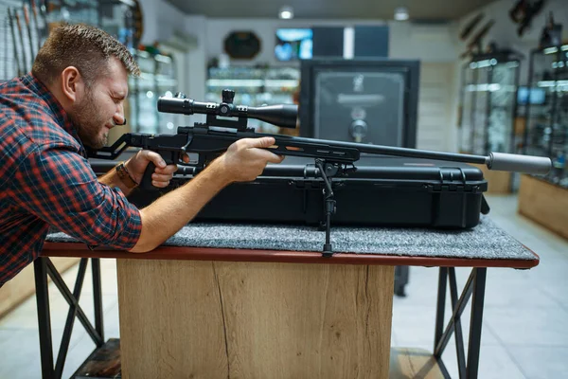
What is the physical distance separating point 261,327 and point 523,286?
2.56m

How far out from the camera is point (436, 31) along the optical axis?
9492mm

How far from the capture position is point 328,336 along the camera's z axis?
5.18 feet

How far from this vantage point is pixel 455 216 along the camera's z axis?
5.13 feet

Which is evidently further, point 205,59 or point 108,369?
point 205,59

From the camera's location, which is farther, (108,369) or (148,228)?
(108,369)

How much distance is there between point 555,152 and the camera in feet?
17.5

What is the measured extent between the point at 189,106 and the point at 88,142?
0.32 m

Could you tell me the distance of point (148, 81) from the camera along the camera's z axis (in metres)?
6.58

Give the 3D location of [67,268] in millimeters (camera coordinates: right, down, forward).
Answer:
(-1642, 600, 3600)

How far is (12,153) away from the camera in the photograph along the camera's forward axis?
109 cm

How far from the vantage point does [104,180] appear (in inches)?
61.1

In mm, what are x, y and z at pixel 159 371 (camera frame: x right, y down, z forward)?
(-427, 624, 1625)

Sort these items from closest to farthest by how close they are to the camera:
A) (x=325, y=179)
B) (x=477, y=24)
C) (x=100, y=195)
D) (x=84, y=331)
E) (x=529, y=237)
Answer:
(x=100, y=195), (x=325, y=179), (x=84, y=331), (x=529, y=237), (x=477, y=24)

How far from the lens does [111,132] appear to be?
187 inches

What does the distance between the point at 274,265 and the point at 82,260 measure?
1.08 metres

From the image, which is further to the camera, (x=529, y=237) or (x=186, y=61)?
(x=186, y=61)

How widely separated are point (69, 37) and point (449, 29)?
9.53 metres

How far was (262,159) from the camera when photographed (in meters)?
1.31

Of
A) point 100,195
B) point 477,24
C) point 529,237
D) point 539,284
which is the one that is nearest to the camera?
point 100,195

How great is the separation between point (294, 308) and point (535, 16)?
6.76 meters

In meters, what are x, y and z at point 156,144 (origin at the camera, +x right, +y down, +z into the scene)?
(-0.39, -0.14, 1.45)

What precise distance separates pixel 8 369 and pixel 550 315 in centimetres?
304
